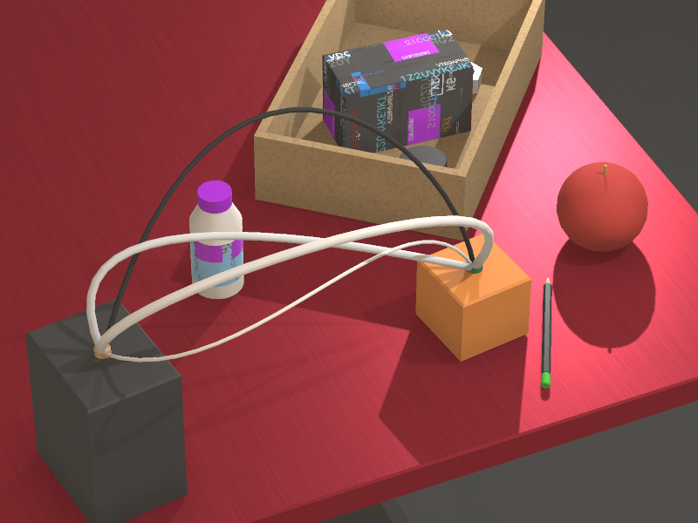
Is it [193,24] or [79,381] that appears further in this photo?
[193,24]

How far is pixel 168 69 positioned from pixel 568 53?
44.92 inches

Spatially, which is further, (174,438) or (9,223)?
(9,223)

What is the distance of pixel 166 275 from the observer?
247.0 centimetres

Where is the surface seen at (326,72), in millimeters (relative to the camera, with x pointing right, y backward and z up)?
(-21, -2587, 178)

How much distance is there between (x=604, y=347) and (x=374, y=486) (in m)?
0.26

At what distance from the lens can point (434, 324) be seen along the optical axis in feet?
7.89

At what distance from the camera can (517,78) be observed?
8.597 feet

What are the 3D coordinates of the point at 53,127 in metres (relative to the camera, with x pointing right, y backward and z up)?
(-0.283, -2.632, 0.129)

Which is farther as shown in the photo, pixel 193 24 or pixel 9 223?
pixel 193 24

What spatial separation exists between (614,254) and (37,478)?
576mm

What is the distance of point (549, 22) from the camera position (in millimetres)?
3790

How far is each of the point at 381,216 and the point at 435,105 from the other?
13.7 centimetres

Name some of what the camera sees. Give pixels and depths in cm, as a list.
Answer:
- bottle (216, 252): 241.0 cm
- pencil (546, 335): 240.0 cm

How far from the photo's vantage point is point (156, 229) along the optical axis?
2518 millimetres

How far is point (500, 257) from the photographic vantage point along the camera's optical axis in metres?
2.39

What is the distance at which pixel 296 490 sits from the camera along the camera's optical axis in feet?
7.44

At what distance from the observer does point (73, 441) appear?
2196mm
